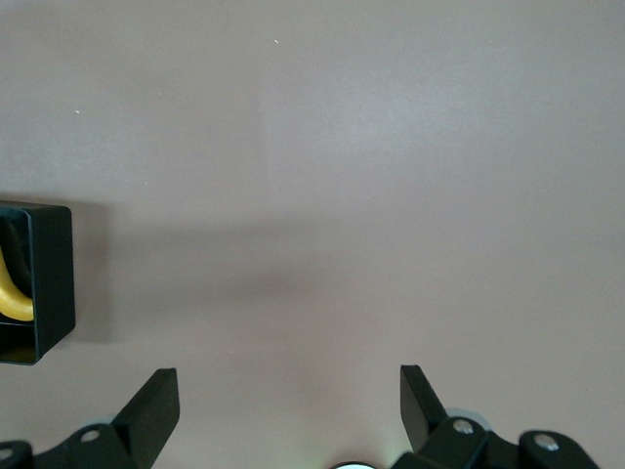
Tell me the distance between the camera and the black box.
Around 21.2 inches
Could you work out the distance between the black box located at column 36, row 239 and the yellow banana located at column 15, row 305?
Around 6.1 inches
